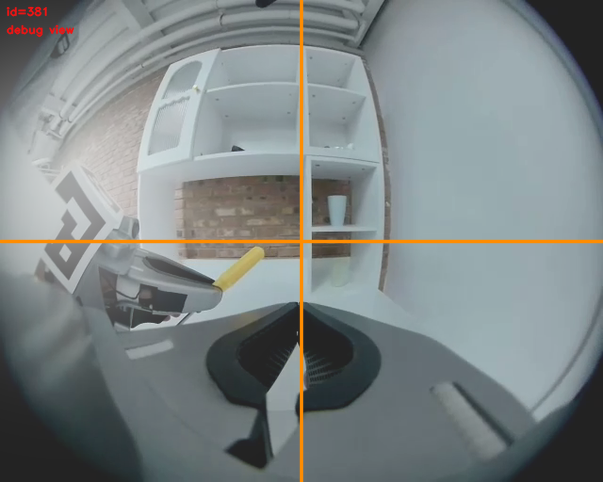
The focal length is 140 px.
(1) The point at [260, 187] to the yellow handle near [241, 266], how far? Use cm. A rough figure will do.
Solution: about 65 centimeters
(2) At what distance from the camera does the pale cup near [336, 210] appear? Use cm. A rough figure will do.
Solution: about 55 centimeters
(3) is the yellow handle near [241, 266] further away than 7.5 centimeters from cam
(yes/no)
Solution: yes
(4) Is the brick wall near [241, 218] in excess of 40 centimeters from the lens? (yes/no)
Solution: yes
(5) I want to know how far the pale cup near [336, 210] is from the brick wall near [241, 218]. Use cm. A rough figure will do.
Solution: about 51 centimeters
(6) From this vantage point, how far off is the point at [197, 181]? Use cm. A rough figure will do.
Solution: about 68 centimeters
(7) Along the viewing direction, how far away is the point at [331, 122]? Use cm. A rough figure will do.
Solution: about 63 centimeters
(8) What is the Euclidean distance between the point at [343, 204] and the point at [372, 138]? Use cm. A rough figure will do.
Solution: about 29 centimeters
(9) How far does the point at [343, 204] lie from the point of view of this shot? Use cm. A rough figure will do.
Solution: about 55 centimeters
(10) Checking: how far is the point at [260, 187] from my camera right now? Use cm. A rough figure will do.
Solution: about 73 centimeters
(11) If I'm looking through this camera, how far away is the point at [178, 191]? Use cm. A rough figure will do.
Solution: about 67 centimeters
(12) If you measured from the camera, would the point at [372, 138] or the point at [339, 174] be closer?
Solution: the point at [372, 138]
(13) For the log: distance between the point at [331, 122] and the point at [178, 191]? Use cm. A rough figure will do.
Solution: about 96 centimeters
